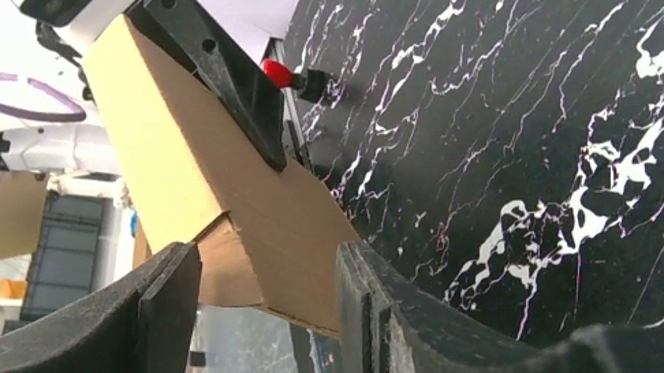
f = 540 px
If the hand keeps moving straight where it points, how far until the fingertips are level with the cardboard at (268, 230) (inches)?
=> 1.2
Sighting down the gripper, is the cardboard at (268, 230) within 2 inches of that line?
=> Yes
